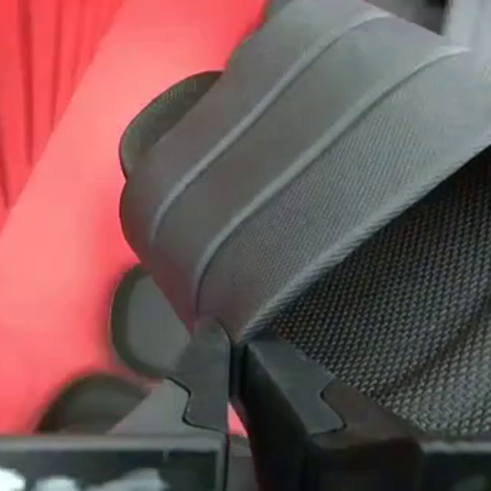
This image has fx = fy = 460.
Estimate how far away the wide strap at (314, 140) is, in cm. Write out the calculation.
Actual size ≈ 9.1 cm
Edge pixels: (136, 249), (466, 48)
Apparent size = sqrt((466 - 136)^2 + (249 - 48)^2) = 386 px
Depth = focal length * actual size / apparent size = 460 * 9.1 / 386 = 10.8 cm
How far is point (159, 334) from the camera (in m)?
0.300
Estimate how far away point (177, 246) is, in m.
0.116
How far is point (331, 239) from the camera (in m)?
0.095
